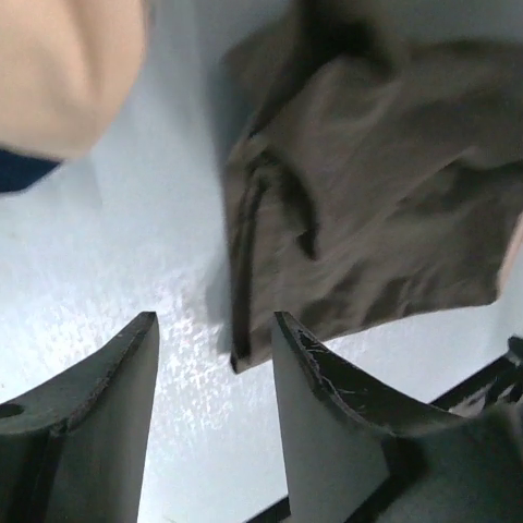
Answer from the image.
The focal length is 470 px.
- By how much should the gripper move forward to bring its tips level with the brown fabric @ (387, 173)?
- 53 millimeters from the fingertips.
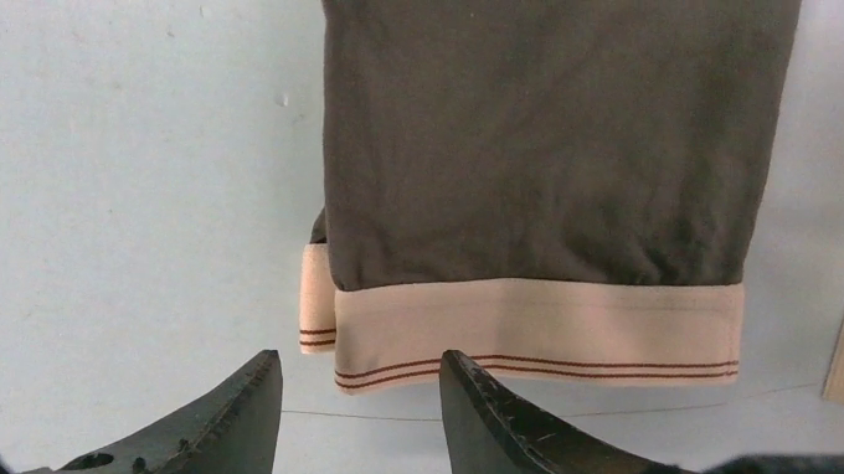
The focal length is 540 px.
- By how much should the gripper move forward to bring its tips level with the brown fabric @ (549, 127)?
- 68 millimeters from the fingertips.
